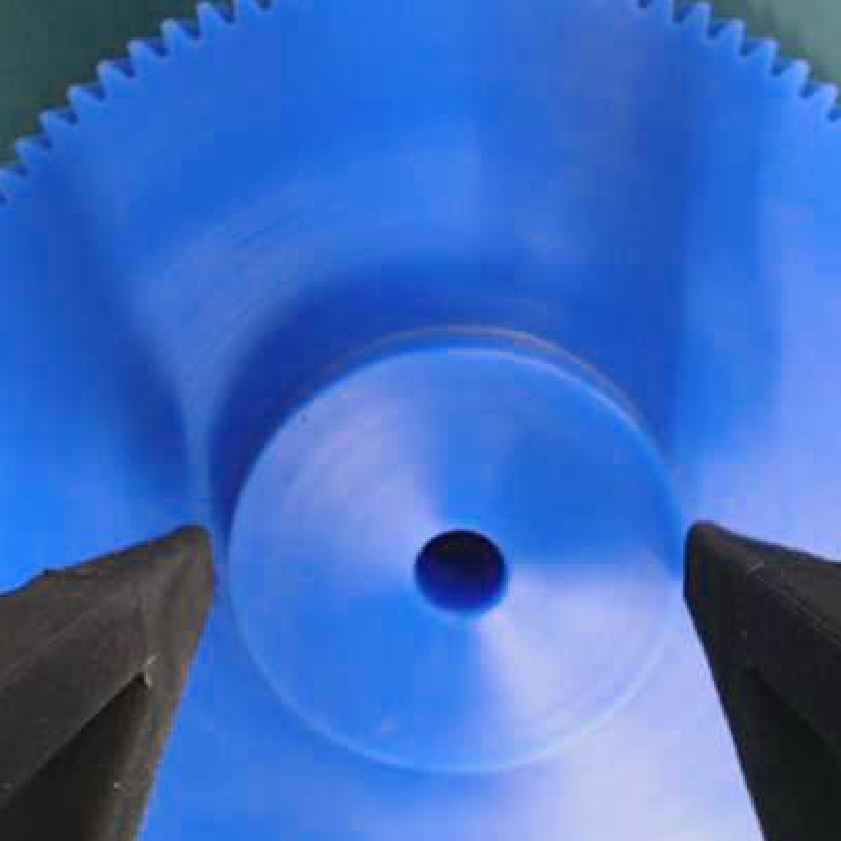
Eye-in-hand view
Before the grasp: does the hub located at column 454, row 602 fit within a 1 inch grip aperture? Yes.
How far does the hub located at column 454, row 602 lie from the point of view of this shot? 17.6 centimeters.
